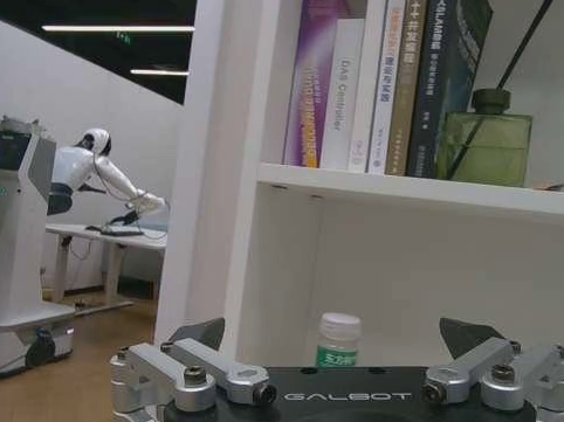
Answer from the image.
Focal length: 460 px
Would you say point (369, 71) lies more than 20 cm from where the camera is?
yes

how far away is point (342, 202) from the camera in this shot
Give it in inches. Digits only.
25.8

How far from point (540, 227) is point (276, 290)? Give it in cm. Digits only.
34.3

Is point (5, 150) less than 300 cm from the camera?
yes

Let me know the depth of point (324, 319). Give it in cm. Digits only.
44.2

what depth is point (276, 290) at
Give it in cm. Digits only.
53.2

